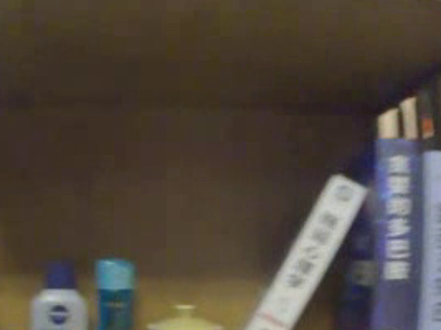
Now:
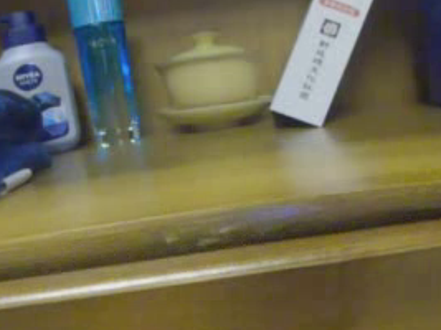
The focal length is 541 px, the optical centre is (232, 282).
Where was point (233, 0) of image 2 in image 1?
[212, 274]
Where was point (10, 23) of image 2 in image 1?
[52, 270]
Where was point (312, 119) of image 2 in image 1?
out of view
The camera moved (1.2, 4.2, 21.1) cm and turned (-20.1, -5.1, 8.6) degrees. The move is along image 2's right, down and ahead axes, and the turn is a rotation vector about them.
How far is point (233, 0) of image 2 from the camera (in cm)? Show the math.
In image 1: (212, 274)
Lens distortion: too large to triangulate
Depth by eye ≈ 43.1 cm
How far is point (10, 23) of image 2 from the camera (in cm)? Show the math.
In image 1: (52, 270)
Lens distortion: too large to triangulate
Depth by eye ≈ 36.4 cm
